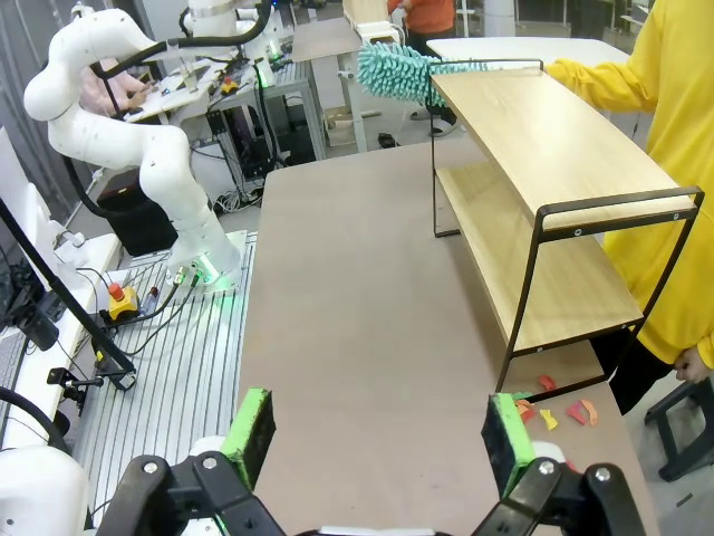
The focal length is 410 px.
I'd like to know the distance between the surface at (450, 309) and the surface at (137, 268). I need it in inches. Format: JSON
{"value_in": 38.4}
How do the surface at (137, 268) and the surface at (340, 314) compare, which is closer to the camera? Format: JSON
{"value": "surface at (340, 314)"}
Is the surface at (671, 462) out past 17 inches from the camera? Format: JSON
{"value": true}
